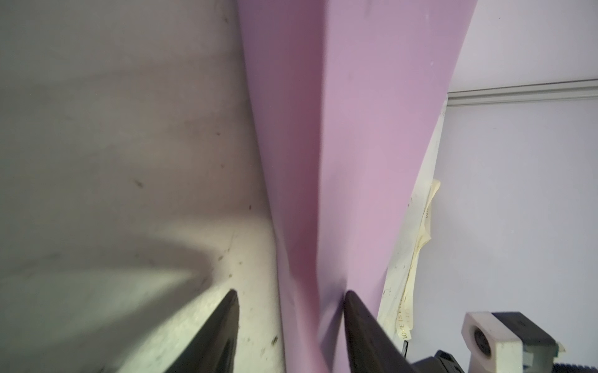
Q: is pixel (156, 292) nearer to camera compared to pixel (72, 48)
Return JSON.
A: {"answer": false}
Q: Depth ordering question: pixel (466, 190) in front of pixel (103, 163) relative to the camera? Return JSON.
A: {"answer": false}
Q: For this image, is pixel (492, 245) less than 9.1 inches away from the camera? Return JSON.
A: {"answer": false}
